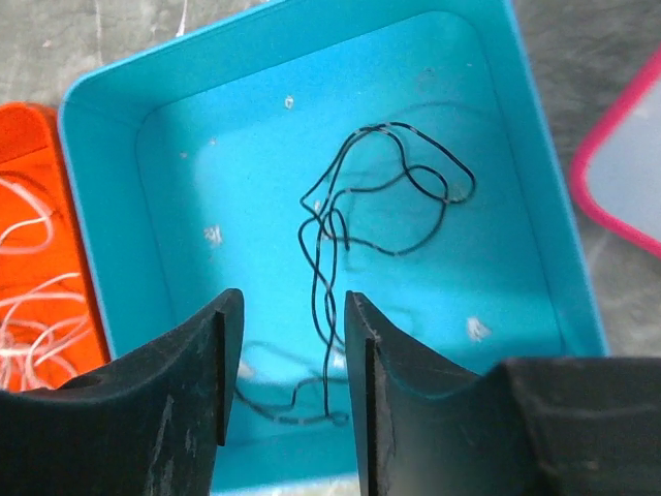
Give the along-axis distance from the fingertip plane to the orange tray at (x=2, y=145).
10.7 cm more.
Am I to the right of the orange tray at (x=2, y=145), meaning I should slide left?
yes
